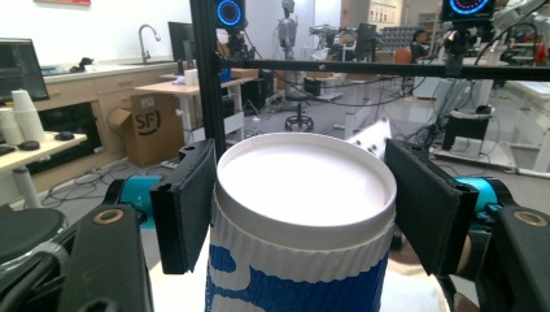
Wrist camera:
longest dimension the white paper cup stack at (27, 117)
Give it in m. 0.244 m
